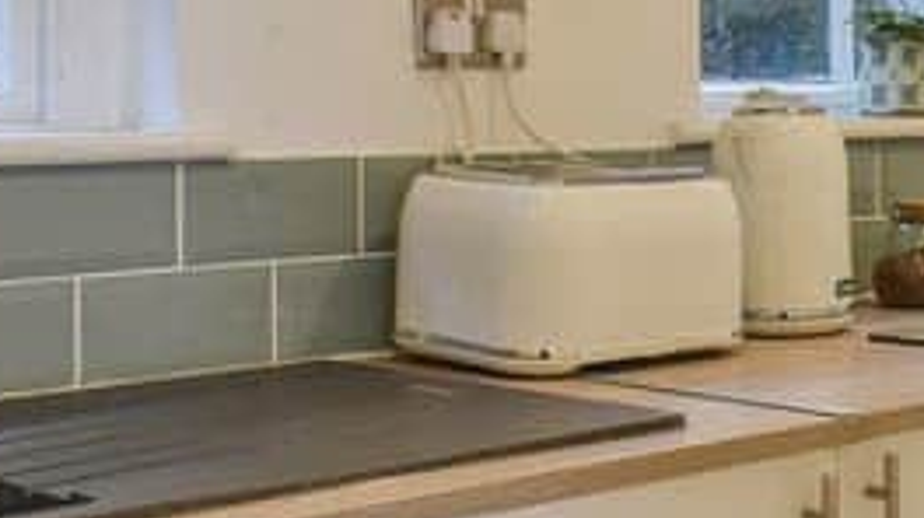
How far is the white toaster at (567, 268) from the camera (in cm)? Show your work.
Edges: (393, 270), (742, 276)
True span ≈ 36.4 cm
Apparent span = √((742 − 393)² + (276 − 270)²) = 349 px
Focal length ≈ 1890 px
Depth = focal length × true span ÷ apparent span = 1890 × 36.4 ÷ 349 = 197.1 cm
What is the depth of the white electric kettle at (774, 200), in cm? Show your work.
Edges: (773, 95), (788, 337)
True span ≈ 29.0 cm
Apparent span = √((788 − 773)² + (337 − 95)²) = 242 px
Depth = focal length × true span ÷ apparent span = 1890 × 29.0 ÷ 242 = 226.5 cm
